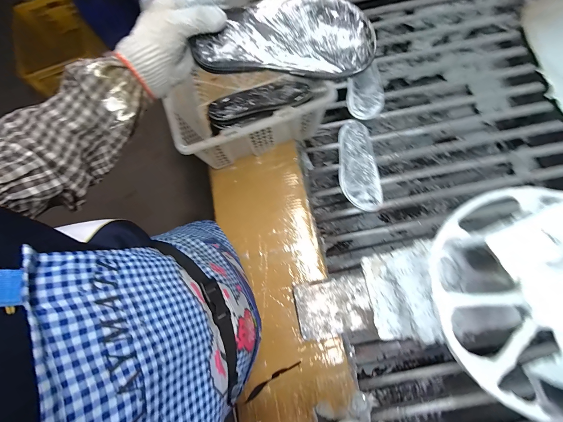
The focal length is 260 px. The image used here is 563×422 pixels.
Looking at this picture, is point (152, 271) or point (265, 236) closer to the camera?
point (152, 271)

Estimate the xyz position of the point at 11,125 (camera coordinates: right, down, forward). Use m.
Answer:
(-0.318, -0.102, 0.299)

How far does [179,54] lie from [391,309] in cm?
56.6

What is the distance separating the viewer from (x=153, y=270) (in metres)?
0.268

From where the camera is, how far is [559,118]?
2.348ft

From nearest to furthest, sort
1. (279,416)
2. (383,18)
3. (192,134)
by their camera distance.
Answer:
(279,416) < (192,134) < (383,18)

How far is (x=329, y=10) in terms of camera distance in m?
0.343

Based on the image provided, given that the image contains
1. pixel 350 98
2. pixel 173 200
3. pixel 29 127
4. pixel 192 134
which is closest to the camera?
pixel 29 127

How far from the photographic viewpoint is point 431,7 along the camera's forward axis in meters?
0.875

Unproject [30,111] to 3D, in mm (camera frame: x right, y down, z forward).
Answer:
(-303, -120, 307)

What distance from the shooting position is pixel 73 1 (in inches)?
59.48

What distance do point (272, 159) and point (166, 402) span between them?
547 millimetres

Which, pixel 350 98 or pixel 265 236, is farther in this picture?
pixel 350 98

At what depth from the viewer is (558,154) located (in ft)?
2.289

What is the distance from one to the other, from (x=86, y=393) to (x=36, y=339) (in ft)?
0.156

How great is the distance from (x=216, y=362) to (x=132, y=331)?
0.382 ft

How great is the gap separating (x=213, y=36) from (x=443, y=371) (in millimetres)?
765

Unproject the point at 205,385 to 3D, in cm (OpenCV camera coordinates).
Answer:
(-7.6, 17.6, 26.0)

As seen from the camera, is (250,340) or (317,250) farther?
(317,250)

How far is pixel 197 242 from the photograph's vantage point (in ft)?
1.374

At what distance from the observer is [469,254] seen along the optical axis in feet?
1.037

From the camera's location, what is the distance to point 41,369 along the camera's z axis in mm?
144

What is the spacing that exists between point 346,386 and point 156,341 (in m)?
0.460
